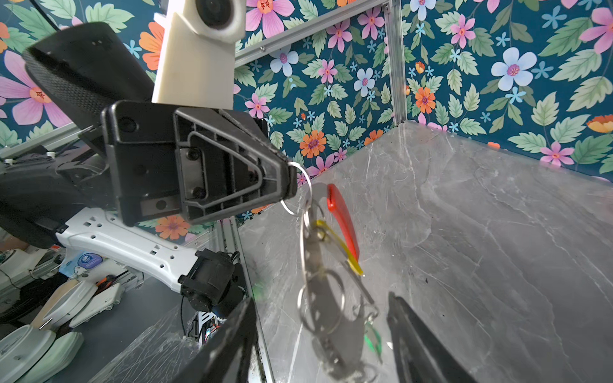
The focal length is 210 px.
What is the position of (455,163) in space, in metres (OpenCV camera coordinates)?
(0.362, -0.054, 0.584)

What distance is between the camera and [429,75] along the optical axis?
69.1 cm

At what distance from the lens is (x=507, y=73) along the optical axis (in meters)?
0.508

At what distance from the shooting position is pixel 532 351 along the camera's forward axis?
289 mm

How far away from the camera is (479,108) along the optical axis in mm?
600

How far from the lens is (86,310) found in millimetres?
553

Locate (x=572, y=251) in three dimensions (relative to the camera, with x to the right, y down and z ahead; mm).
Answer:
(419, 105, 358)

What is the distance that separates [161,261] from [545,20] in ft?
2.711

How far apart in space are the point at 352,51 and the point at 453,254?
24.30 inches

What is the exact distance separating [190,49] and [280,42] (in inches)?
20.73

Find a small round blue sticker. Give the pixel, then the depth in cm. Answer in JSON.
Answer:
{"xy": [87, 259], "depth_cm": 60.3}

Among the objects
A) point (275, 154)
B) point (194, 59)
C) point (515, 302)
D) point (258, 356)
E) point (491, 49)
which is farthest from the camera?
point (491, 49)

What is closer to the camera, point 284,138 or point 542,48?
point 542,48

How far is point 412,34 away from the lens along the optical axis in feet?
2.220

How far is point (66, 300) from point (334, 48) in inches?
37.91

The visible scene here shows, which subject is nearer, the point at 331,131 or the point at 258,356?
the point at 258,356

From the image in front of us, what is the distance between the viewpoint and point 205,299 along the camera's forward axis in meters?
0.382

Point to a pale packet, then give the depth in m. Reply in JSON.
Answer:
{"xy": [71, 269], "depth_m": 0.595}

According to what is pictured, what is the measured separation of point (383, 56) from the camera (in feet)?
2.463
